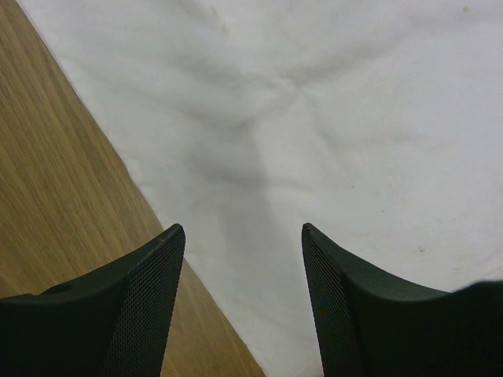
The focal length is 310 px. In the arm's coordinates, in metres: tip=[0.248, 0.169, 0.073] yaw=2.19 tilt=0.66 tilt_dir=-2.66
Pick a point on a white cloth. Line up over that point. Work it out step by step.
White cloth: at (259, 118)
Where the gripper would land: (235, 200)
Offset right in the image ≈ 0.017 m
Offset up in the image ≈ 0.053 m
Image right, in the arm's axes = (cos(yaw), sin(yaw)) = (cos(2.19), sin(2.19)) = (-0.580, 0.814)
Image up, in the arm's axes = (-sin(yaw), cos(yaw)) = (-0.814, -0.580)
Move = offset right × image right + offset up × image up = 0.017 × (-0.580, 0.814) + 0.053 × (-0.814, -0.580) = (-0.053, -0.017) m
New position = tip + move = (0.248, 0.169) + (-0.053, -0.017) = (0.195, 0.152) m
Length of the move = √((-0.053)² + (-0.017)²) = 0.056 m
Lined up before moving (within 0.02 m)? 0.056 ≥ 0.02, so no
